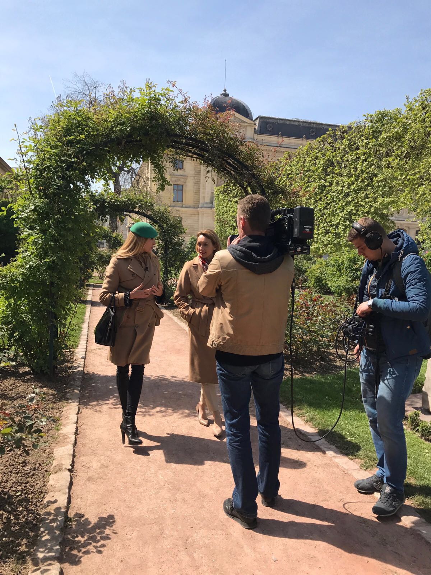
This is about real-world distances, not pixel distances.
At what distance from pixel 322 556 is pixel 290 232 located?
76.6 inches

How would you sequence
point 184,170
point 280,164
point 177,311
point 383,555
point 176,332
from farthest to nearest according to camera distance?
1. point 184,170
2. point 177,311
3. point 176,332
4. point 280,164
5. point 383,555

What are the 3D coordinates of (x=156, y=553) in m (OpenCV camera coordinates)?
(-0.35, 1.55, 2.40)

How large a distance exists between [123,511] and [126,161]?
488 centimetres

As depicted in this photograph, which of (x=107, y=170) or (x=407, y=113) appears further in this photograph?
(x=407, y=113)

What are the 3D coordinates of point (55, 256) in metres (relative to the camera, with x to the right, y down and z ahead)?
(-2.05, -0.40, 5.27)

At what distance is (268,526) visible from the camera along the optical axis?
266 cm

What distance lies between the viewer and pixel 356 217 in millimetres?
15102

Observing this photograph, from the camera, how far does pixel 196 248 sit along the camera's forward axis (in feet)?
13.6

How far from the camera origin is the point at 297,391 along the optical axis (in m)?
5.50

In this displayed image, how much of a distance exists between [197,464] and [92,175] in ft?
13.2

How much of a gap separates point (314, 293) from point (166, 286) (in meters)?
5.68

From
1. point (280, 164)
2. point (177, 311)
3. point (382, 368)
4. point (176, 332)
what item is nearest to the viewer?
point (382, 368)

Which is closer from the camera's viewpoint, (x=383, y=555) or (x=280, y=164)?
(x=383, y=555)

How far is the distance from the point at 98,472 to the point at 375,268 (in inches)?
106

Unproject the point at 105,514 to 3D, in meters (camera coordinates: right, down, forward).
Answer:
(-0.74, 1.52, 2.76)

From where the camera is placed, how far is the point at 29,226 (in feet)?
17.4

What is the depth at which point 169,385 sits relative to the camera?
5.82 metres

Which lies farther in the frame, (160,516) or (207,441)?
(207,441)

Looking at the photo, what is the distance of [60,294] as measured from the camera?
18.1 feet

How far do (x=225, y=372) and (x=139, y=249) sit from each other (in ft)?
5.51

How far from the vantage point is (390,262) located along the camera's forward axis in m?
2.78

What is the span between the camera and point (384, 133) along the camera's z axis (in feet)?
48.3
